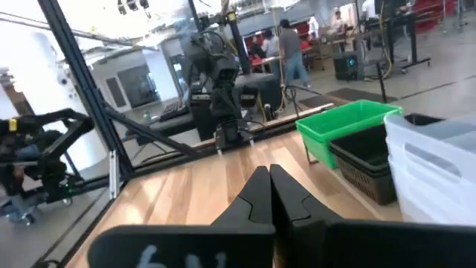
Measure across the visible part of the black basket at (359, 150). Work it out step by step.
Actual size ≈ 11.2 cm
Edge pixels: (355, 132), (376, 202)
Size in the image = √((376 - 355)² + (202 - 132)²) = 73 px
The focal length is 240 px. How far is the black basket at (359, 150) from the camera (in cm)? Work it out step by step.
Distance = focal length × actual size / size in the image = 240 × 11.2 / 73 = 36.8 cm
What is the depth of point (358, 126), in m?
0.40
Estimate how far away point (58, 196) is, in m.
0.73
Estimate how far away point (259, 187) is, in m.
0.08
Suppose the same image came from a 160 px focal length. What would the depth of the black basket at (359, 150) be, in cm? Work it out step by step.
Distance = focal length × actual size / size in the image = 160 × 11.2 / 73 = 24.5 cm
